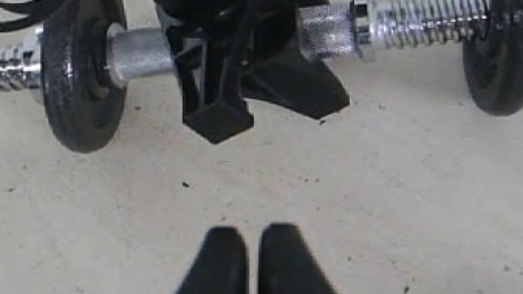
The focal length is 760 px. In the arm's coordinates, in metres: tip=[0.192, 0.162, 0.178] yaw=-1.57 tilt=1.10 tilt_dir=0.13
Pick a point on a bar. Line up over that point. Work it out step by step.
Bar: at (413, 17)
Where the gripper would land: below the image
Offset right in the image ~ 0.041 m
Offset up in the image ~ 0.170 m
Image right, in the arm's axes = (cos(yaw), sin(yaw)) = (cos(-1.57), sin(-1.57)) = (0.001, -1.000)
Image up, in the arm's axes = (-sin(yaw), cos(yaw)) = (1.000, 0.001)
Move = offset right * image right + offset up * image up = 0.041 * (0.001, -1.000) + 0.170 * (1.000, 0.001) = (0.170, -0.041) m
Goal = tip + move = (0.192, 0.162) + (0.170, -0.041) = (0.362, 0.121) m
Distance to move = sqrt(0.170**2 + (-0.041)**2) = 0.175 m
Lined up before moving (within 0.02 m)? 0.175 >= 0.02, so no
